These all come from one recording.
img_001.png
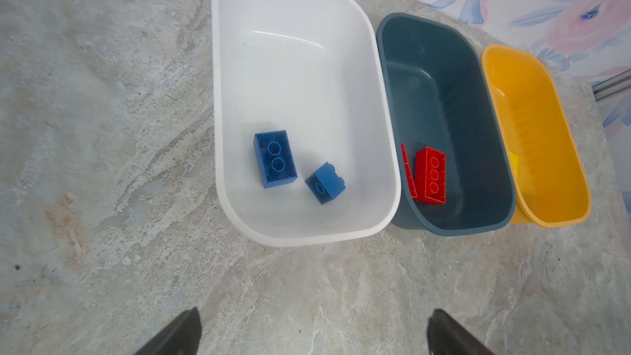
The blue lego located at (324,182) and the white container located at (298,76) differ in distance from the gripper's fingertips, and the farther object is the white container.
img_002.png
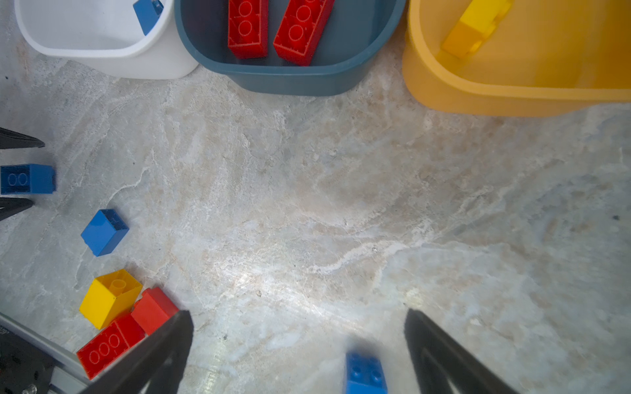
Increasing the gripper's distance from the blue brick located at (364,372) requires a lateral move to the left.
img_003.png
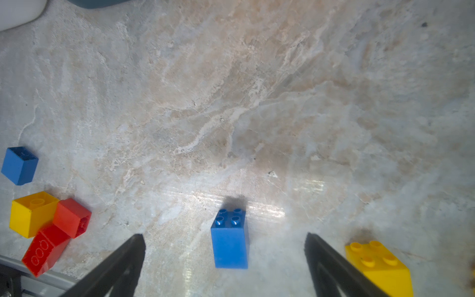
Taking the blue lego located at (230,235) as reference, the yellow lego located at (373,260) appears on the right side in the photo.
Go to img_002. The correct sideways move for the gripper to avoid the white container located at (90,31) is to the right.
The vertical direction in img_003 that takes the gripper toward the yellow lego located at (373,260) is down.
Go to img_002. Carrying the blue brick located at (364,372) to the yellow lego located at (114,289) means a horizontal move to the left in the frame.
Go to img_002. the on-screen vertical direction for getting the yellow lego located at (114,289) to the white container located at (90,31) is up
